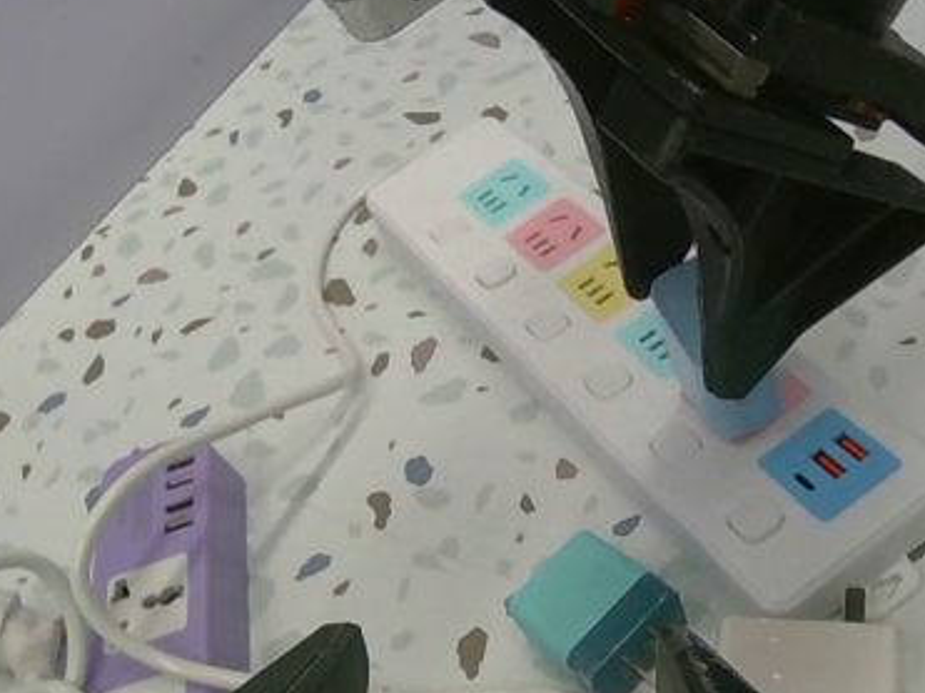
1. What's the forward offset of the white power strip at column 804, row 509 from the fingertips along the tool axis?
12.1 cm
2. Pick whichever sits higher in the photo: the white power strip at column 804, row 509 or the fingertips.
the white power strip at column 804, row 509
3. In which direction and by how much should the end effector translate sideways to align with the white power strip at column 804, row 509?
right: 8.6 cm
